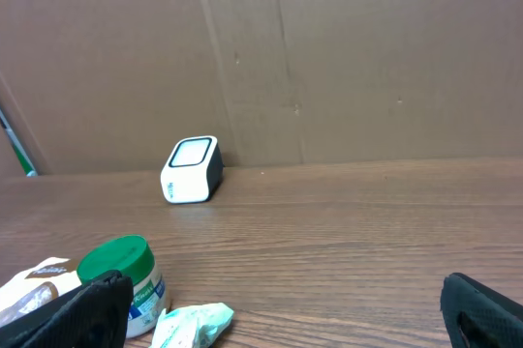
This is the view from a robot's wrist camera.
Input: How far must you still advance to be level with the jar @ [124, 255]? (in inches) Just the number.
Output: 6.9
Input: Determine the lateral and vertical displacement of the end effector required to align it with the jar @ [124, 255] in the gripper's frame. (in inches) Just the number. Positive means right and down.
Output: (-6.6, 5.2)
